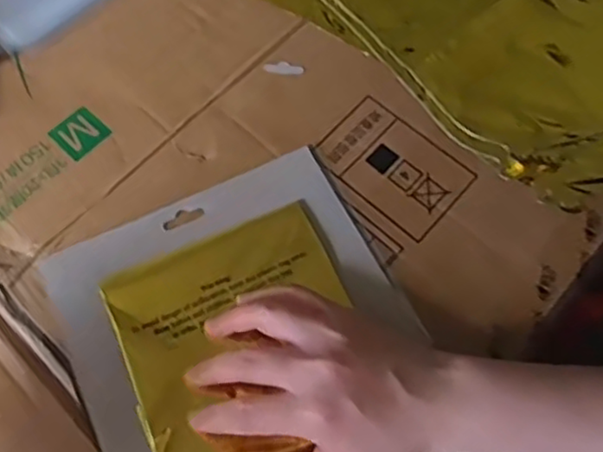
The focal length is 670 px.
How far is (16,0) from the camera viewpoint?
483 millimetres

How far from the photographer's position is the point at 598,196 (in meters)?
0.478

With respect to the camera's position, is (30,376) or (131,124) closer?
(30,376)

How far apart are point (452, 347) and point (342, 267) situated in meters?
0.078

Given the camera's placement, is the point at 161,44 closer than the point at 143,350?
No

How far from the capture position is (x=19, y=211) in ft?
1.374

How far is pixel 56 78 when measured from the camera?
0.463 metres

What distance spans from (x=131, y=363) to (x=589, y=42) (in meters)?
0.397

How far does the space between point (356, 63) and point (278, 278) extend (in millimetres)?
176

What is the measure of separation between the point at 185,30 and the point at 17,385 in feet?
0.909

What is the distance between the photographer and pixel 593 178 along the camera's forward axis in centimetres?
48.3

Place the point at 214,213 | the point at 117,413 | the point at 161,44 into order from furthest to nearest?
the point at 161,44
the point at 214,213
the point at 117,413

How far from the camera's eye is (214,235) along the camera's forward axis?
0.427 meters

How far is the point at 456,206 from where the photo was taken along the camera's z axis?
0.462 meters

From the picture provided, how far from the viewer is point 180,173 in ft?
1.457

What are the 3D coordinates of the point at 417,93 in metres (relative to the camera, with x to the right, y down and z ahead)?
(0.079, -0.095, 0.488)

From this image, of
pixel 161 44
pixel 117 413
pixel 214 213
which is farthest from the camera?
pixel 161 44

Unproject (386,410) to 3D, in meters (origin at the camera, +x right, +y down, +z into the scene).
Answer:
(0.039, 0.090, 0.362)

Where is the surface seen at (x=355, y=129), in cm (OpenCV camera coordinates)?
(3.5, -6.9, 47.4)

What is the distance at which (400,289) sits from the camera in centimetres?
43.5

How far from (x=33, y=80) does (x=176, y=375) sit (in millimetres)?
239

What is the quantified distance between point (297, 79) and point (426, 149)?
3.99 inches

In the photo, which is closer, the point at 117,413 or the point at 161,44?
the point at 117,413
